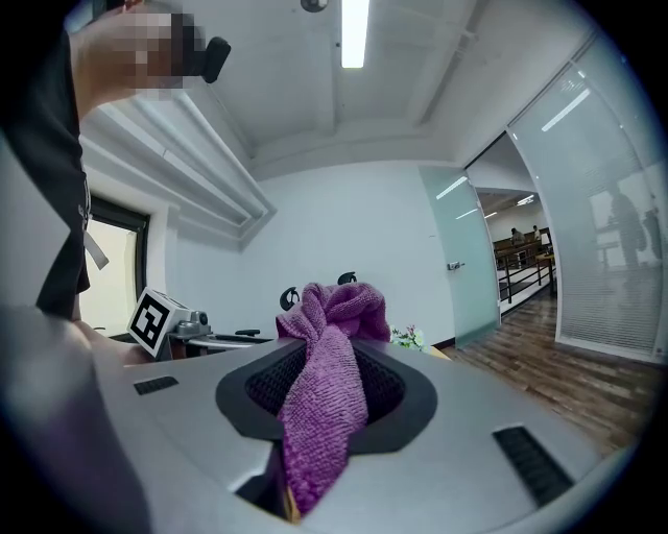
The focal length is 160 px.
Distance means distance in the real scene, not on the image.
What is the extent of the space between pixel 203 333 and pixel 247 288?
68.72 inches

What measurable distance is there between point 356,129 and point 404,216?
5.099ft

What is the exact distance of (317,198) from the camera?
1809 mm

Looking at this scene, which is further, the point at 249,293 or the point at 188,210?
the point at 249,293

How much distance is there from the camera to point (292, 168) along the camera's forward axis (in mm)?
1895

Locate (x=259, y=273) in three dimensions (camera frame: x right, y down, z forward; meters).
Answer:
(-0.819, 0.134, 1.729)

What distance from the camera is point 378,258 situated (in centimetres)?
168.8

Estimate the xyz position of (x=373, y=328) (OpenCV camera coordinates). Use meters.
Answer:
(0.032, 0.049, 0.111)

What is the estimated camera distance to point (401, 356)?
0.07m

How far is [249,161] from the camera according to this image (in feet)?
6.46

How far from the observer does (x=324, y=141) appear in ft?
6.37

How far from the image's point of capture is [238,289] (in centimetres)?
160.8

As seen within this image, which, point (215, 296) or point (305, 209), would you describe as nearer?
point (215, 296)

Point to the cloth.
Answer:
[326,396]

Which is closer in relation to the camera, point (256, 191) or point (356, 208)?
point (256, 191)

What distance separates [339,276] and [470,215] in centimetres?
199.1

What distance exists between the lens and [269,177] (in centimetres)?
189.7

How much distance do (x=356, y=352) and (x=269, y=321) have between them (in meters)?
1.81
